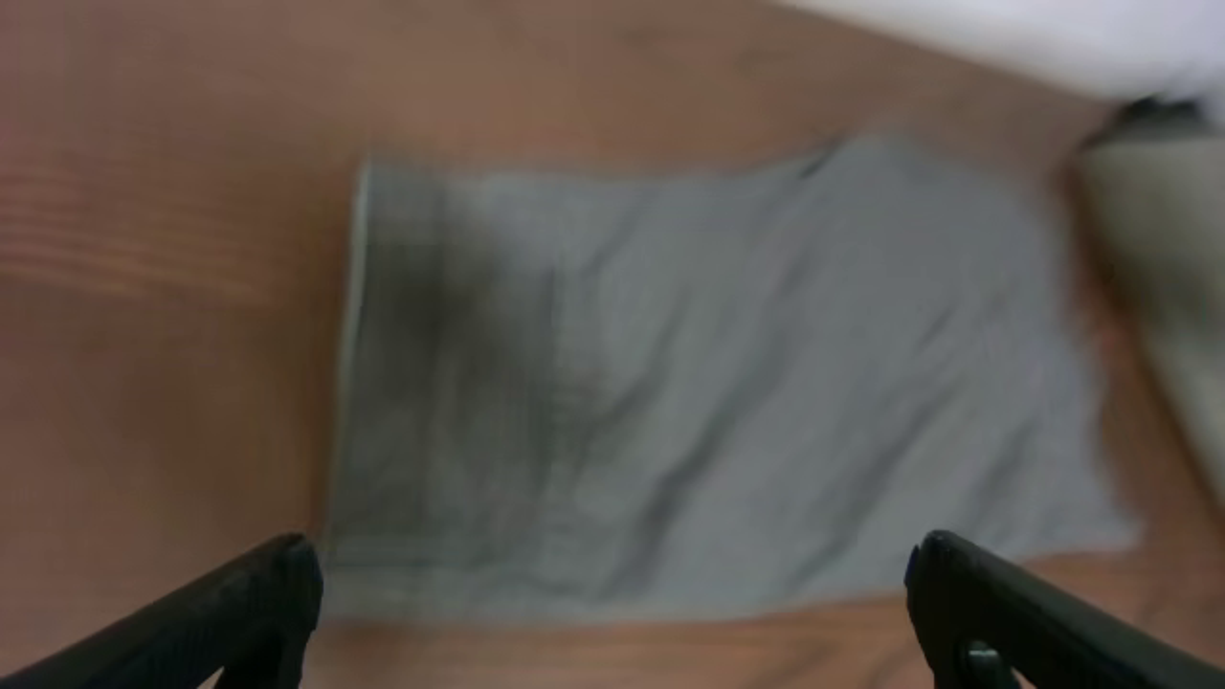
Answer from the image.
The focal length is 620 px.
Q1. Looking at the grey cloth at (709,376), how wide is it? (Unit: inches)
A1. 11.2 inches

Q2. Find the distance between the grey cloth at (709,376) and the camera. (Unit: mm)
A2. 377 millimetres

